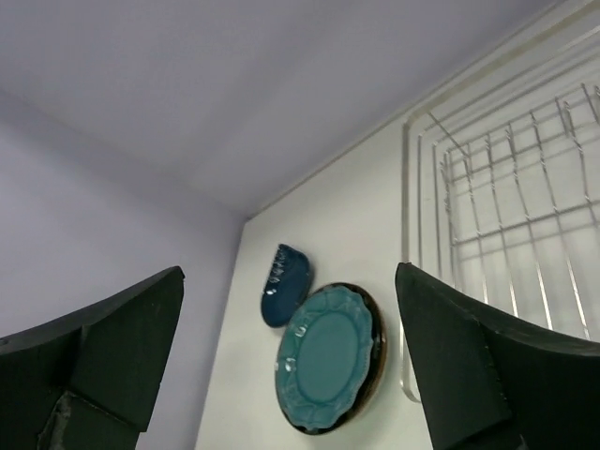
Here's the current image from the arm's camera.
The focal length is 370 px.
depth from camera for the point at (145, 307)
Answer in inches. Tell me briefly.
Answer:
From the lens, the point at (145, 307) is about 4.5 in away.
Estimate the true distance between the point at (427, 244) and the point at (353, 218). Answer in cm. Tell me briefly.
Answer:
From the point at (427, 244) to the point at (353, 218) it is 20.1 cm.
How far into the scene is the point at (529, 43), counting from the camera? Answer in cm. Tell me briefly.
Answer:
The distance from the camera to the point at (529, 43) is 59.2 cm.
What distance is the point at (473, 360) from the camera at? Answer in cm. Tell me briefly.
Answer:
Relative to the camera, the point at (473, 360) sits at a depth of 8.3 cm.
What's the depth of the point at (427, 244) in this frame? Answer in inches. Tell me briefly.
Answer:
The point at (427, 244) lies at roughly 21.9 in from the camera.
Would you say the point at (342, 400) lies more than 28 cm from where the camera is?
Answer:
yes
